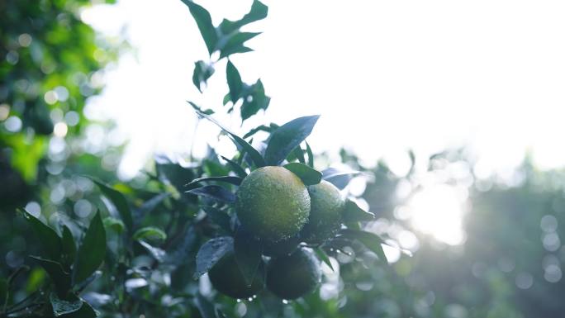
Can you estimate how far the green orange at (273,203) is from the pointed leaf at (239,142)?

62 mm

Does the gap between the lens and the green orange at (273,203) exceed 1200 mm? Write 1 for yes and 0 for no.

0

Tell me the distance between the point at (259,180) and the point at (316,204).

60 mm

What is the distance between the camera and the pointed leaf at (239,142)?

518 mm

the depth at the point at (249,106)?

639 mm

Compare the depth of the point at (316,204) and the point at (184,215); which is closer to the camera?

the point at (316,204)

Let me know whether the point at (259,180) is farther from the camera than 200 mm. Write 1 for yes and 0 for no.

1

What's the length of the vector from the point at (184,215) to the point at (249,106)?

174 mm

